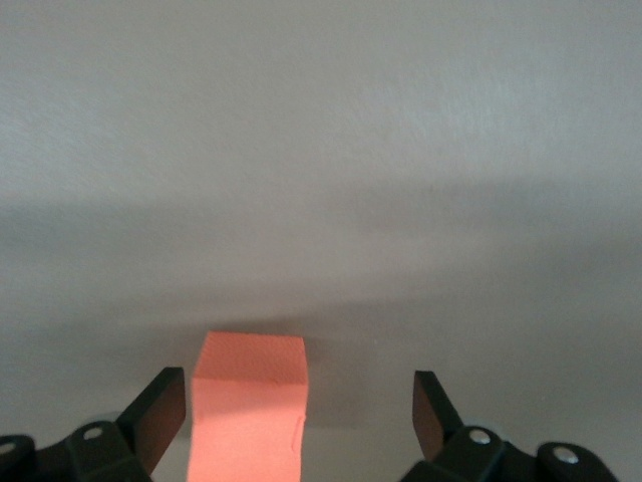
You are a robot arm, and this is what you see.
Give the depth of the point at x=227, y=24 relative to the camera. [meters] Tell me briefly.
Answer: In this image, the depth of the point at x=227, y=24 is roughly 0.21 meters.
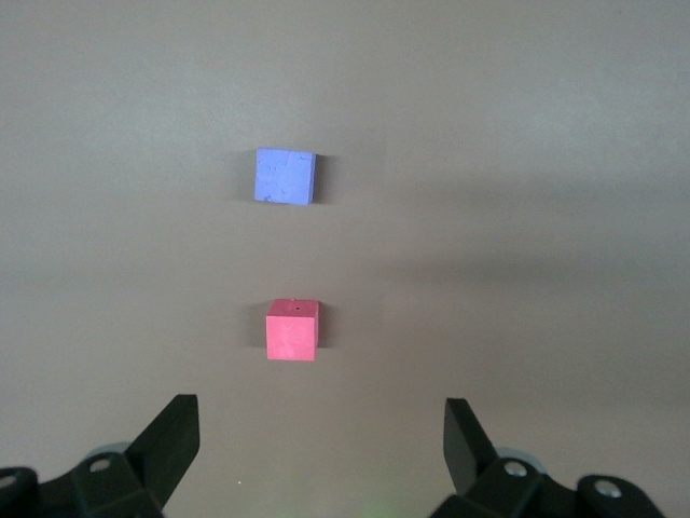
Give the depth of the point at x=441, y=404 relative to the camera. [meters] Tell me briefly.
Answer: In this image, the depth of the point at x=441, y=404 is roughly 0.61 meters.
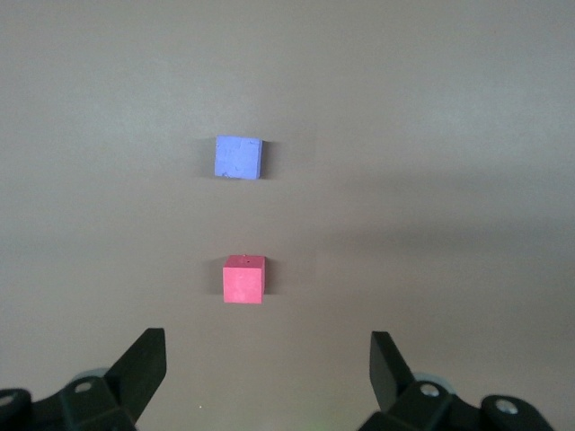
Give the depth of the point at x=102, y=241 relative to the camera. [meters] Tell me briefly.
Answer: In this image, the depth of the point at x=102, y=241 is roughly 0.59 meters.
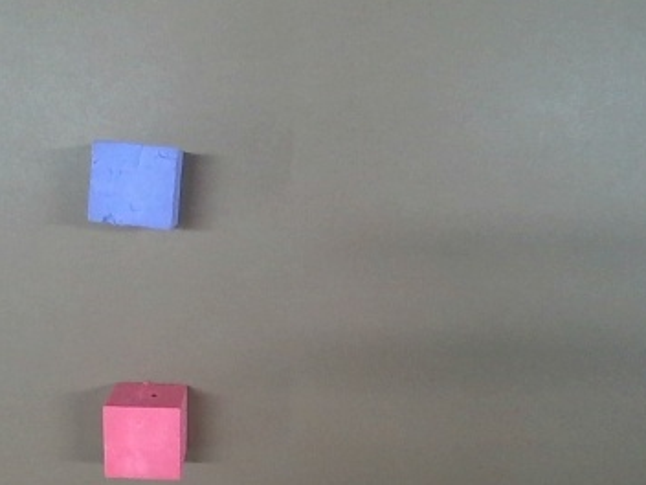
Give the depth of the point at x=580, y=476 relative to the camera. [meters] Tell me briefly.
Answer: In this image, the depth of the point at x=580, y=476 is roughly 0.63 meters.
